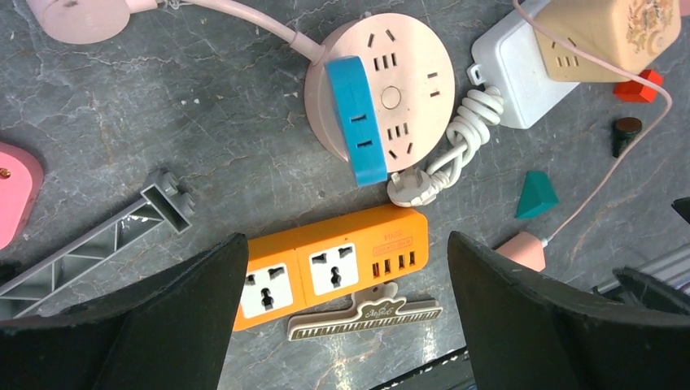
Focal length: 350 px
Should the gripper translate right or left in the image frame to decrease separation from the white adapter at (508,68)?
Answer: right
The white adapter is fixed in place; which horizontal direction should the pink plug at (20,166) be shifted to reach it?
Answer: right
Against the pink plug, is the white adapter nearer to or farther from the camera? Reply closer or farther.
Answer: farther
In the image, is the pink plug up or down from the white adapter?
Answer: down
